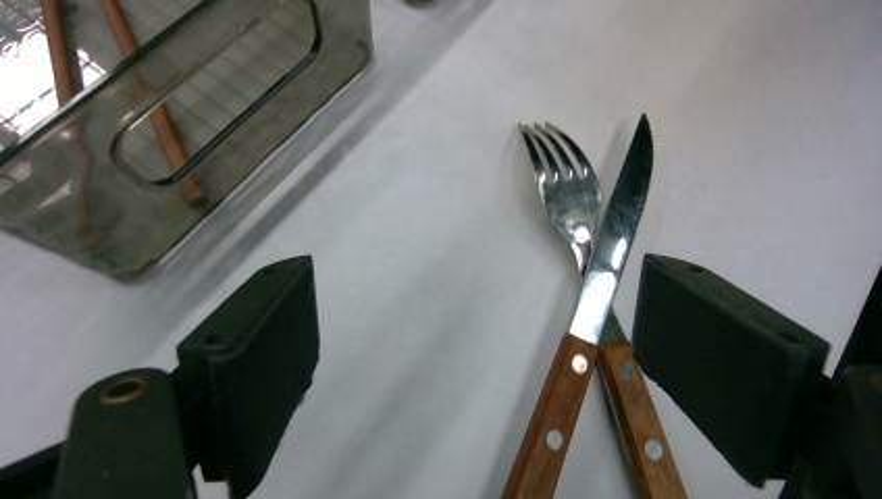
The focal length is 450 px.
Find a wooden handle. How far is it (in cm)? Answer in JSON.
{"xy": [537, 466], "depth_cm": 15.0}
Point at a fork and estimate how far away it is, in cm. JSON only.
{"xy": [568, 184], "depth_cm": 18.1}
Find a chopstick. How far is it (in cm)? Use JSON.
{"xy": [123, 42], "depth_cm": 20.4}
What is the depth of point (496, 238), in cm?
18.9
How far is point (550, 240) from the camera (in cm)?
19.0
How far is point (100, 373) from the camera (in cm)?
16.1
